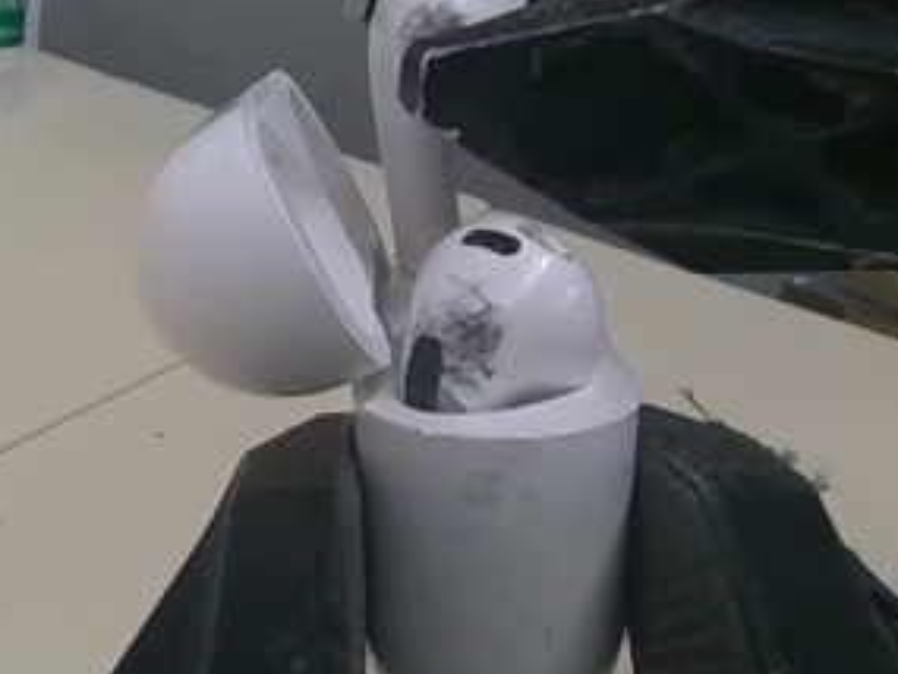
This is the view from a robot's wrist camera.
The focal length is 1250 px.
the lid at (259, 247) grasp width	1.7 cm
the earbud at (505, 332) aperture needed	1.3 cm
